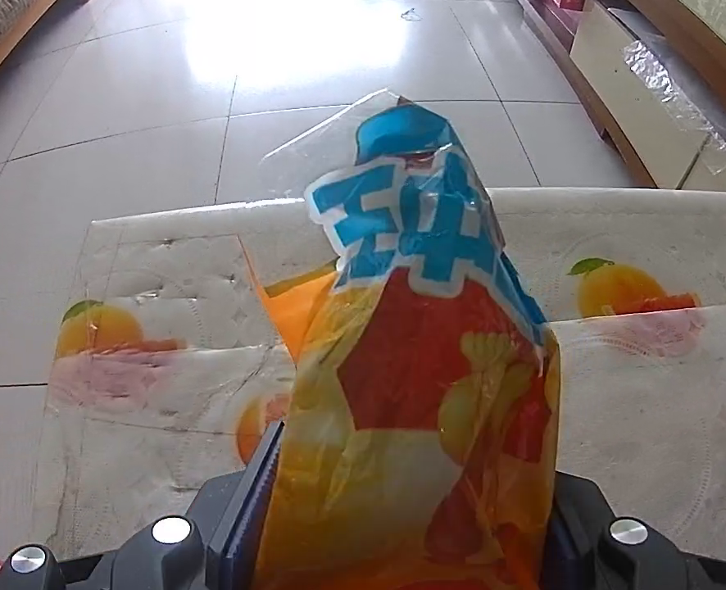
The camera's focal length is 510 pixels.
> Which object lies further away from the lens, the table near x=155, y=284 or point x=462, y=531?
The table near x=155, y=284.
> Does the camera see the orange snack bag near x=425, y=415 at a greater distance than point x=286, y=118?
No.
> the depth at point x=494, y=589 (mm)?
74 millimeters.
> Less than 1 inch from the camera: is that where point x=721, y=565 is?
No.
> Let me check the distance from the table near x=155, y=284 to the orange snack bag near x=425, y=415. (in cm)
18.3 centimeters.
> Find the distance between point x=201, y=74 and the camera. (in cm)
112.4 centimeters.
